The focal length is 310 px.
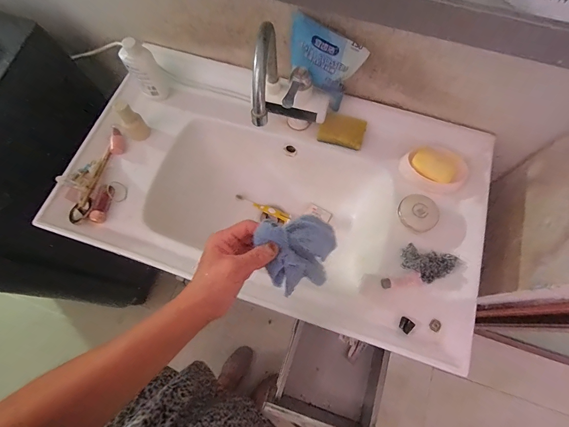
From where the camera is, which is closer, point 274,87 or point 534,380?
point 274,87

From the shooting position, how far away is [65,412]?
0.923 ft

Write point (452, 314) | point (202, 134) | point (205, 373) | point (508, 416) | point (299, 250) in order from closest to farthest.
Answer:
point (299, 250) < point (452, 314) < point (202, 134) < point (205, 373) < point (508, 416)

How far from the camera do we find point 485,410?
107.9cm

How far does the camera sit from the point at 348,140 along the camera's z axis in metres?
0.63

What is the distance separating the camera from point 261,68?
1.330 ft

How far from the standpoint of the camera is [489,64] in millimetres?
520

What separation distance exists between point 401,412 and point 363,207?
0.87m

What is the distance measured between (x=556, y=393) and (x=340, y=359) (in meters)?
0.95

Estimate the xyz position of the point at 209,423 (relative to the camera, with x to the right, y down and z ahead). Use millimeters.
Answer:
(-149, 417, 605)

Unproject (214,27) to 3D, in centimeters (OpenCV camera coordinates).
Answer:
(-13.8, -36.8, 60.3)

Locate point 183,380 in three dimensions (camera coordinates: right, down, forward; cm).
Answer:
(-24.0, 39.6, 72.3)

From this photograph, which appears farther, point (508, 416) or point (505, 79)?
point (508, 416)

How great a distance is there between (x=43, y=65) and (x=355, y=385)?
0.99 meters

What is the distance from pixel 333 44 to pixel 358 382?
691mm

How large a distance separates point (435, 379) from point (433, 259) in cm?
80.1

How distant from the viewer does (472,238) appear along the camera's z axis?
564 mm

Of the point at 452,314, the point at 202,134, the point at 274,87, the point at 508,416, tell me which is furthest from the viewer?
the point at 508,416

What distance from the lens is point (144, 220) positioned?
598 mm

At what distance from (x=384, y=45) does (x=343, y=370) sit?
669 millimetres

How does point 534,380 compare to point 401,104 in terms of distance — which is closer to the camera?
point 401,104

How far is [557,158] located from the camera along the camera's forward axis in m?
0.55

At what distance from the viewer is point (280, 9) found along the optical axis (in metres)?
0.53
